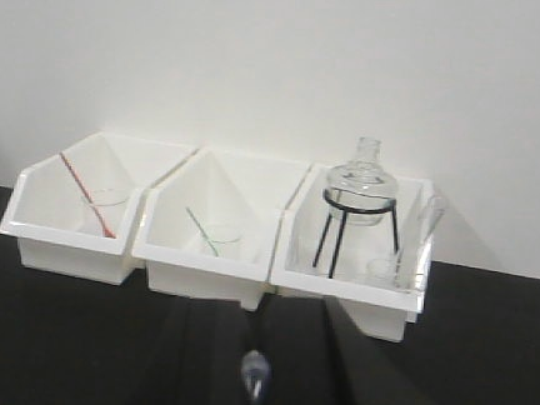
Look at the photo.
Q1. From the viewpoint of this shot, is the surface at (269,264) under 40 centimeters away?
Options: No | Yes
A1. No

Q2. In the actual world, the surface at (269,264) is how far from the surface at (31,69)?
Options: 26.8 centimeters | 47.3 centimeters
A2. 47.3 centimeters

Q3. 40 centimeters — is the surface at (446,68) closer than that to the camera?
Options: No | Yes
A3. No

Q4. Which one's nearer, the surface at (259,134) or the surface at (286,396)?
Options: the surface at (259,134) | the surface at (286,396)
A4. the surface at (286,396)

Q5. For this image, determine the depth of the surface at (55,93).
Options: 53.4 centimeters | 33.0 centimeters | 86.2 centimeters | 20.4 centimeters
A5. 86.2 centimeters

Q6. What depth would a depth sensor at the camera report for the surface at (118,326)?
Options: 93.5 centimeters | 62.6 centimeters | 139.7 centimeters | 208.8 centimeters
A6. 62.6 centimeters

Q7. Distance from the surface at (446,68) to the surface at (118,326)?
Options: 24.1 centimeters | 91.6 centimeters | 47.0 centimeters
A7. 47.0 centimeters

